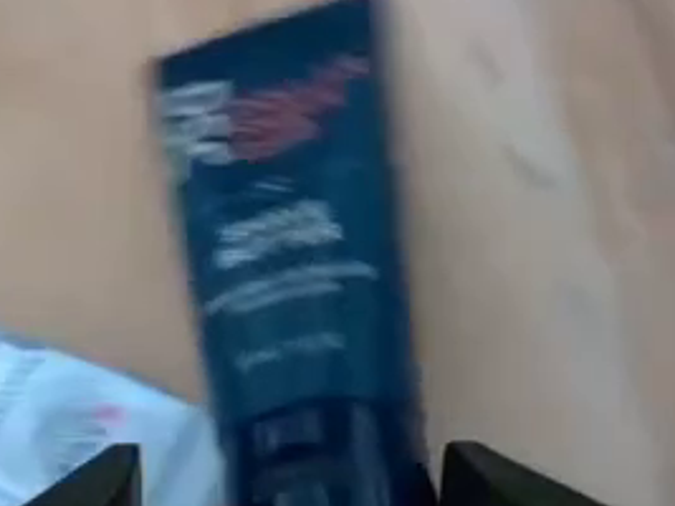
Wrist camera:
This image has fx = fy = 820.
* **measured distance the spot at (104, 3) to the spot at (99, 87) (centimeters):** 2
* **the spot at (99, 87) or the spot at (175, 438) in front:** spot at (175, 438)
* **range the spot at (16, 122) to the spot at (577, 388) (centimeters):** 12
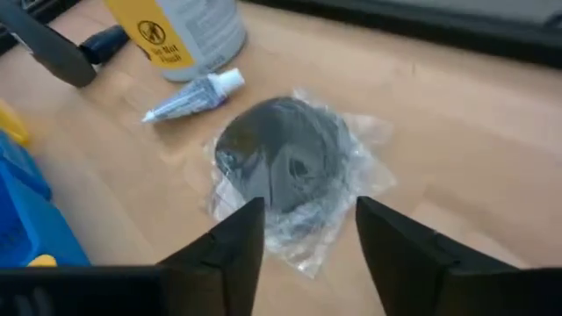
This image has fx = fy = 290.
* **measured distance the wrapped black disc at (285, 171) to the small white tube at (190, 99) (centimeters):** 12
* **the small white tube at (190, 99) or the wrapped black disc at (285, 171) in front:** wrapped black disc
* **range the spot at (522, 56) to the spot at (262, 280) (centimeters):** 23
